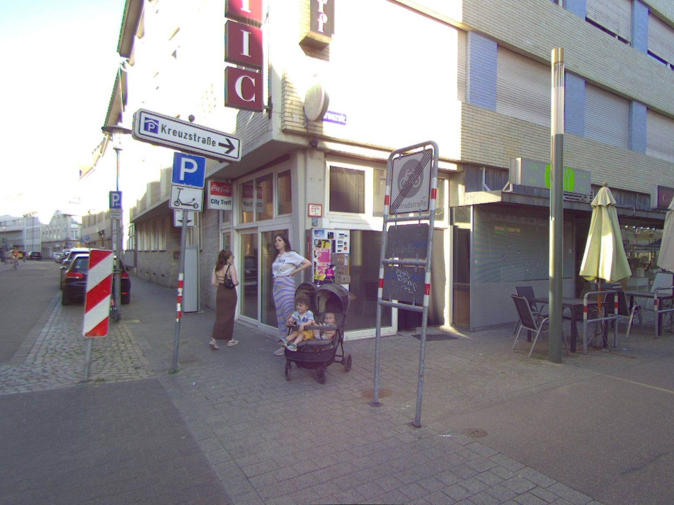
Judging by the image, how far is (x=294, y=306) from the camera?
5.19 meters

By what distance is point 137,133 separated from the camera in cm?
526

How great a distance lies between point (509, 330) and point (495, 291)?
0.96m

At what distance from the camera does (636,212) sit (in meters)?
10.2

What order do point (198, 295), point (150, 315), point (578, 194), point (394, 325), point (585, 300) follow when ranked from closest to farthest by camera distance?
point (585, 300)
point (394, 325)
point (578, 194)
point (150, 315)
point (198, 295)

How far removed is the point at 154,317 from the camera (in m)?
9.98

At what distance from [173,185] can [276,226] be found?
2198 millimetres

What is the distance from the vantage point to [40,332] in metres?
8.01

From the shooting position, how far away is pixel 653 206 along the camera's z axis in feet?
36.5

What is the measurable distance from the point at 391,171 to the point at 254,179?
608 cm

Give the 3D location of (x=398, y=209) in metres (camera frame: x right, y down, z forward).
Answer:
(0.64, -0.42, 4.24)

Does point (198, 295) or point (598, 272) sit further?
point (198, 295)

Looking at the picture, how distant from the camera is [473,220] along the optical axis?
818cm

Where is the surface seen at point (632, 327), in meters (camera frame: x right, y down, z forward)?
(6.18, 1.51, 8.34)

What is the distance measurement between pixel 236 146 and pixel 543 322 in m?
5.31

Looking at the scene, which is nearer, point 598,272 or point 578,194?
point 598,272

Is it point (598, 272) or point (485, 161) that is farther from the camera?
point (485, 161)

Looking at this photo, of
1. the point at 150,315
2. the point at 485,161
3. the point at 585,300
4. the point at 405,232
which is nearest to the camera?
the point at 405,232

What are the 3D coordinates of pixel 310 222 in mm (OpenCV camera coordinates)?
(-423, -468, 6707)

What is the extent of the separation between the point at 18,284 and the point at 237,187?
13752 mm

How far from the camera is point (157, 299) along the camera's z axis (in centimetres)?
1320

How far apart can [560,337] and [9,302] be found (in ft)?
45.8

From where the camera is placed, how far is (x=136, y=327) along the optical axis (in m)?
8.74
